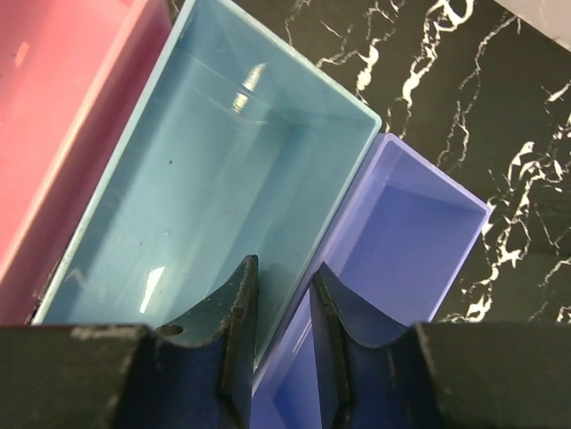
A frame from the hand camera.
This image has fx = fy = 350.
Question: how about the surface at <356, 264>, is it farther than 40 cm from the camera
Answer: no

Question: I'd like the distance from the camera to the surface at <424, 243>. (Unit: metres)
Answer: 0.174 m

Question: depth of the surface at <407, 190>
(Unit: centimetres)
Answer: 19.1 cm

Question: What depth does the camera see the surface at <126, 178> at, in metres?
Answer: 0.173 m

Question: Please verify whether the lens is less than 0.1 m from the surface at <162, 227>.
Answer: no

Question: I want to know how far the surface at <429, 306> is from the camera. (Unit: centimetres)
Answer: 16.0 cm

